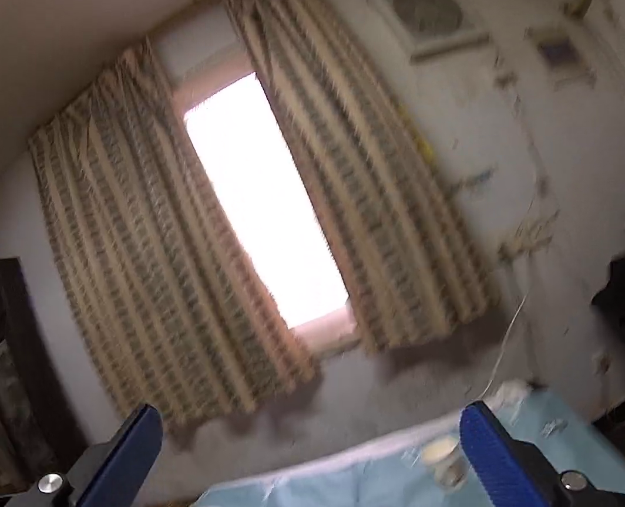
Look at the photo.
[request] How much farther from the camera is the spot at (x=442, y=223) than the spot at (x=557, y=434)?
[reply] 56.6 cm.
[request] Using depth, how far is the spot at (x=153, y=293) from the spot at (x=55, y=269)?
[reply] 58.9 cm.
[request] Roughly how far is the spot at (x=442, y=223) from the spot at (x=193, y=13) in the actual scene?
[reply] 125.8 cm.
